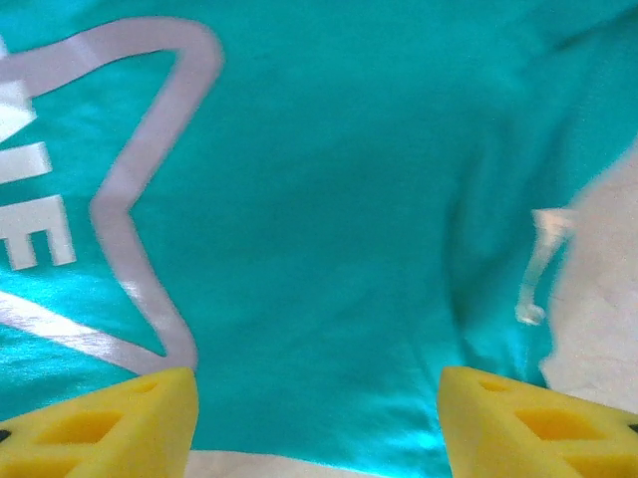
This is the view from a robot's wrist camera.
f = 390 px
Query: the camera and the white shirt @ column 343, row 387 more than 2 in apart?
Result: White shirt not visible
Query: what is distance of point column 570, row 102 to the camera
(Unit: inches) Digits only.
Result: 5.4
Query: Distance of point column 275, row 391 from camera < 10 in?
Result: Yes
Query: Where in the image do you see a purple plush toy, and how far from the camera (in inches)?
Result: Not in frame
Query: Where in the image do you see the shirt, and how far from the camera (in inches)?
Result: column 329, row 199, 5.8 in
